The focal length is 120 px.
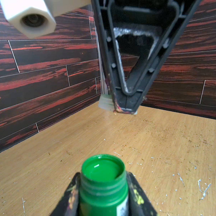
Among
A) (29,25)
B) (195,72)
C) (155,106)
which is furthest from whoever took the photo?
(155,106)

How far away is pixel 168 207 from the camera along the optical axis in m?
0.26

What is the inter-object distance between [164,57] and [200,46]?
601 millimetres

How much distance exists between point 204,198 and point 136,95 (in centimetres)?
32.8

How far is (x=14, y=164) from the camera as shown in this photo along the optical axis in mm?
393

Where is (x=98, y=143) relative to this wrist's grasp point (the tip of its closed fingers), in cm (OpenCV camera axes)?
(-3.1, 7.5, 36.8)

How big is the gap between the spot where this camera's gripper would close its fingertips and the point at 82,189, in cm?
3.2

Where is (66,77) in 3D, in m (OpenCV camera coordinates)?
(-0.230, -0.156, 0.650)

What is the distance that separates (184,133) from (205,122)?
12.6cm

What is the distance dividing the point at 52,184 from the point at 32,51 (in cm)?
48.0

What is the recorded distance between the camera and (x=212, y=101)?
1.855 feet

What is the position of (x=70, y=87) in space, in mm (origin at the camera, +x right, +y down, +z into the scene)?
(-218, -112, 685)

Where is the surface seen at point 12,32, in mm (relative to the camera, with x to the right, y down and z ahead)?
(-349, -257, 424)

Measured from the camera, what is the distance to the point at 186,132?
1.587ft

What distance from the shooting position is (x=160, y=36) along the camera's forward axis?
9.0cm

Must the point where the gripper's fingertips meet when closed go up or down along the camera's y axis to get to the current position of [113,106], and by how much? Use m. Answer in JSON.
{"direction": "up", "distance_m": 0.052}

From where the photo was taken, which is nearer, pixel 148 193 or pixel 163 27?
pixel 163 27

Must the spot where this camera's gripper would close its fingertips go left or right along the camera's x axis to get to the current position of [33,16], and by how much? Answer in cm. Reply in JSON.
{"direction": "left", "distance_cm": 5.7}

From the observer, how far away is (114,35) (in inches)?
3.14

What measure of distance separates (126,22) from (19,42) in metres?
0.53

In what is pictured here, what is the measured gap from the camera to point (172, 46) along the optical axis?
0.267 ft

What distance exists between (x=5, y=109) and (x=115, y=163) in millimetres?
560

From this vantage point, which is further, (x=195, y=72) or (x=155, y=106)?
(x=155, y=106)

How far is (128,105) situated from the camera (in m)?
0.09

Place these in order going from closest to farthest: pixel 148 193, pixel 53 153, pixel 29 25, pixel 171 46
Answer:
pixel 171 46 < pixel 29 25 < pixel 148 193 < pixel 53 153

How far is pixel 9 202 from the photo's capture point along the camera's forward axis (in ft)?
0.94

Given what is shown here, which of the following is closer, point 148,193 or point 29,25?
point 29,25
